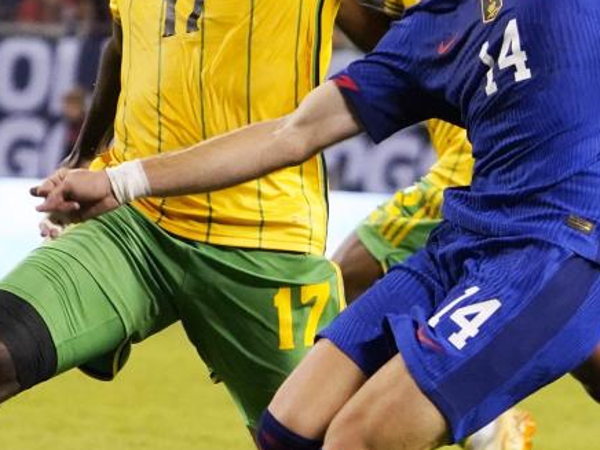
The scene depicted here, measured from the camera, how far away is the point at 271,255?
40.7 feet

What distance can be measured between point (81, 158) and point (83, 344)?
6.27 feet

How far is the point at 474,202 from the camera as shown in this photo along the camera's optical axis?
1097cm

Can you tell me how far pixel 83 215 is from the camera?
35.8 ft

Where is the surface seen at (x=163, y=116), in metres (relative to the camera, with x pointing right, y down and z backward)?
(-0.36, -0.29, -12.52)

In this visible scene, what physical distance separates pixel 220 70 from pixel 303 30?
263 millimetres

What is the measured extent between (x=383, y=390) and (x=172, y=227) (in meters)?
2.03

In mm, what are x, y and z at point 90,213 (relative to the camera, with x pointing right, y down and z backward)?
(-482, -25, -10881)

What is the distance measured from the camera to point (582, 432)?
2494 cm

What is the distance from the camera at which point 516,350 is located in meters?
10.5

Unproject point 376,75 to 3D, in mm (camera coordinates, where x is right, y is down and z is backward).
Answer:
(180, -353, -11148)

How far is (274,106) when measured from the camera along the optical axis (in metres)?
12.5

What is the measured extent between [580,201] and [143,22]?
2.41m

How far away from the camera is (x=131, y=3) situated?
12.9 metres

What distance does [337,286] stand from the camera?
12664 millimetres

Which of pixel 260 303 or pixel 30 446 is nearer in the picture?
pixel 260 303

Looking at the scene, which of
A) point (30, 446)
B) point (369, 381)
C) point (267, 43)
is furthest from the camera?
point (30, 446)

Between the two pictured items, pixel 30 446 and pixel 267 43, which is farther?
pixel 30 446

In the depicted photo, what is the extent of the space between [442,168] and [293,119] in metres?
6.12

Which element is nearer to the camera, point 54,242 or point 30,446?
point 54,242

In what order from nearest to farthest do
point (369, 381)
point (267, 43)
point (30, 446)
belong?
point (369, 381) → point (267, 43) → point (30, 446)

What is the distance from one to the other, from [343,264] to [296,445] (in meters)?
7.06

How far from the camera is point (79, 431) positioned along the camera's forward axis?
77.5 feet
